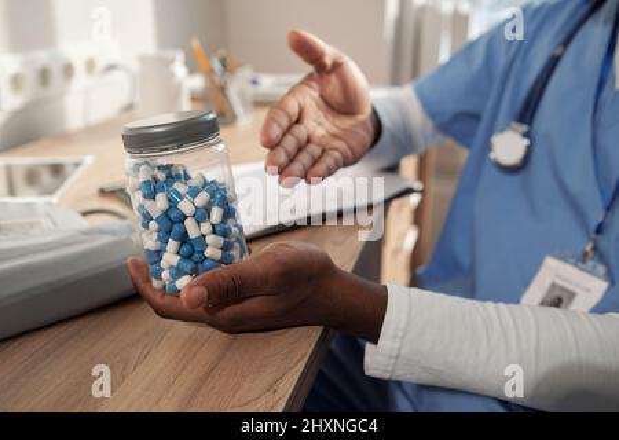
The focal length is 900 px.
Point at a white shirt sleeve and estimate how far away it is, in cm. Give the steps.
Position in the image: (400, 127)
Edge pixels: (392, 165), (409, 84)
Apparent size = √((409 − 392)² + (165 − 84)²) = 83 px
Physical size ≈ 9.2 cm
Depth = focal length × physical size / apparent size = 900 × 9.2 / 83 = 99.8 cm
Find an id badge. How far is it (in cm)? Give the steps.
Position in the image: (567, 285)
Edge pixels: (527, 289), (607, 281)
Apparent size = √((607 − 527)² + (289 − 281)²) = 80 px
Physical size ≈ 7.3 cm
Depth = focal length × physical size / apparent size = 900 × 7.3 / 80 = 82.1 cm
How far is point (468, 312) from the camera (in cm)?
70.3
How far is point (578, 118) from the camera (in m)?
0.86
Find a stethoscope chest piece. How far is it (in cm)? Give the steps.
Position in the image: (511, 147)
Edge pixels: (501, 167), (522, 124)
Apparent size = √((522 − 501)² + (167 − 124)²) = 48 px
Physical size ≈ 4.7 cm
Depth = focal length × physical size / apparent size = 900 × 4.7 / 48 = 88.1 cm
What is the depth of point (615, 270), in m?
0.79
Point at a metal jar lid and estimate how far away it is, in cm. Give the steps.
Position in the image: (169, 131)
Edge pixels: (123, 140), (218, 123)
Apparent size = √((218 − 123)² + (140 − 123)²) = 97 px
Physical size ≈ 6.9 cm
Depth = focal length × physical size / apparent size = 900 × 6.9 / 97 = 64.0 cm
